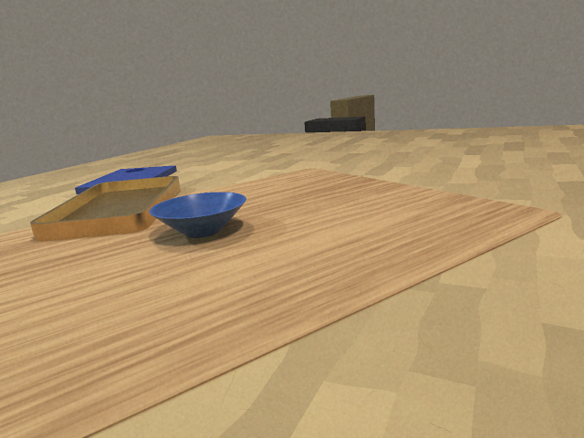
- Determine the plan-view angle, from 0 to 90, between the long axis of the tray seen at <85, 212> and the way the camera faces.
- 2°
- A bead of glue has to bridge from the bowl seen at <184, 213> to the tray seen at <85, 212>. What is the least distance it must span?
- 28 millimeters
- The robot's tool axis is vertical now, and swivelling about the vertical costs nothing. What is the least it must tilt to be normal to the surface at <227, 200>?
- 45°
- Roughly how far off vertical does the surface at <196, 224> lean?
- 45°
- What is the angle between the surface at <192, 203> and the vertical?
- 45°
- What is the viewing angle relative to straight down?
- 73°
